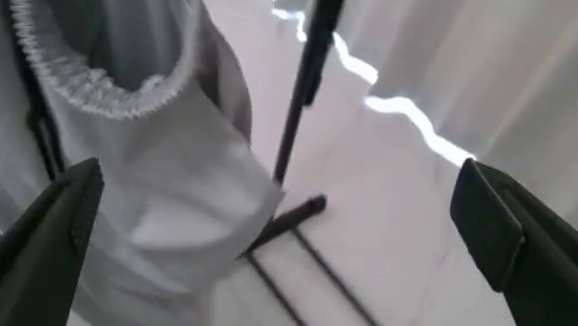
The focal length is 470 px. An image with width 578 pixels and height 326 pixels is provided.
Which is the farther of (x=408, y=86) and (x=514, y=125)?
(x=408, y=86)

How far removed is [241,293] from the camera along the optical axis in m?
1.080

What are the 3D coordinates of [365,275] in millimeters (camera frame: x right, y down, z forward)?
(188, 282, 1180)

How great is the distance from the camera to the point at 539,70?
117.9cm

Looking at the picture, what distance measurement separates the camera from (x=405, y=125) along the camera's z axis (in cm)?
152.9

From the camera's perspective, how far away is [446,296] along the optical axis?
118.3 centimetres

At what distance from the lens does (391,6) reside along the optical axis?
4.707 ft

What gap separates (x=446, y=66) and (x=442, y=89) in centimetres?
7.3

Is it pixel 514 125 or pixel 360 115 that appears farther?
pixel 360 115

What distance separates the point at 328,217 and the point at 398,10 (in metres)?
0.641

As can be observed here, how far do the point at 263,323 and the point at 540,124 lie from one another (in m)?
0.834

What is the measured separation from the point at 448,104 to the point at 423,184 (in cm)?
24.8

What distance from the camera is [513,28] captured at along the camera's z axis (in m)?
1.192

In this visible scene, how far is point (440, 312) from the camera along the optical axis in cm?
115.4

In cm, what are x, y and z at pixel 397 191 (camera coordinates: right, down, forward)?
(30.4, 8.2, 136.4)

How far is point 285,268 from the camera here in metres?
1.145

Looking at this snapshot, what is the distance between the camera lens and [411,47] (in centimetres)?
142.9

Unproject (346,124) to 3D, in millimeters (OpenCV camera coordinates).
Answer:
(175, -118, 1493)

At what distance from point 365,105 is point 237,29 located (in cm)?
53.6

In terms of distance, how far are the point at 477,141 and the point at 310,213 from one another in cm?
53.7

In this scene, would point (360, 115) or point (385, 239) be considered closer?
point (385, 239)
